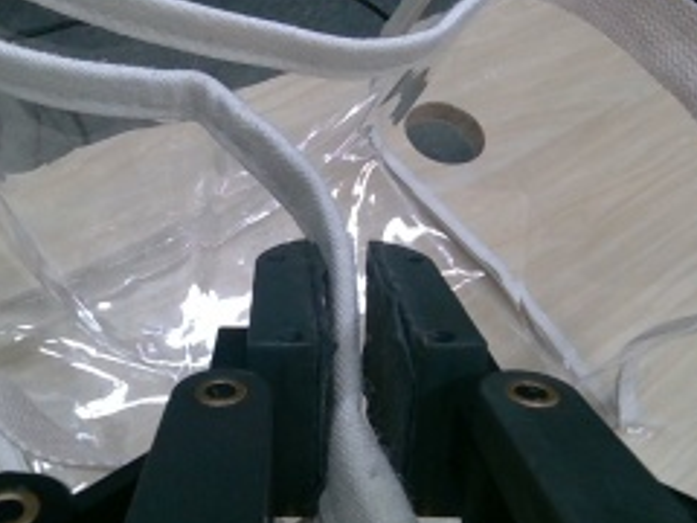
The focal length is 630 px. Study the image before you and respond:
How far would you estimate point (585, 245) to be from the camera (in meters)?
0.368

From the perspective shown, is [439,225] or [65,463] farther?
[439,225]

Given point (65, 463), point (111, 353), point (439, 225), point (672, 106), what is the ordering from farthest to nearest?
point (672, 106), point (439, 225), point (111, 353), point (65, 463)

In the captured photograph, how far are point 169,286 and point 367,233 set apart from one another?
111 mm

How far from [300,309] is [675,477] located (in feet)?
0.946

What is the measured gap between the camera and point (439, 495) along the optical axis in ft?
0.269

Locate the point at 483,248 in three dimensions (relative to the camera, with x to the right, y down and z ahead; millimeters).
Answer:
(72, -7, 351)

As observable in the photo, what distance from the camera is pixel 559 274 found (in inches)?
13.95

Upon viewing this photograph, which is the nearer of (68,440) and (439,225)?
(68,440)

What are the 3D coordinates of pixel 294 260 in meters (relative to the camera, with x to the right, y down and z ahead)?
(-0.009, 0.000, 0.103)

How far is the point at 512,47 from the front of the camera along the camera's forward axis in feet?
1.457

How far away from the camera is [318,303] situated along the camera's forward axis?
90 mm

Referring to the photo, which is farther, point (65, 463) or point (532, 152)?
point (532, 152)

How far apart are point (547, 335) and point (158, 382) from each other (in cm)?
19.5

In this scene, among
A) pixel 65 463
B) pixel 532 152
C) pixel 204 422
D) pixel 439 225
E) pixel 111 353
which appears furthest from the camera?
pixel 532 152

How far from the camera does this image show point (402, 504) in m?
0.080

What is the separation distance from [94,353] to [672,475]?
27.6 cm

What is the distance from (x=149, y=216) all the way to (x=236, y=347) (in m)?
0.255

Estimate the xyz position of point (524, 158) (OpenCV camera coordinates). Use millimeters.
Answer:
(105, -62, 394)

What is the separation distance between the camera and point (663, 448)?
315mm

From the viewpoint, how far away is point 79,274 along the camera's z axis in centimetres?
29.8

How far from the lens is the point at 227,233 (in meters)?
0.326

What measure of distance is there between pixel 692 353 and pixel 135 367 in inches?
11.18
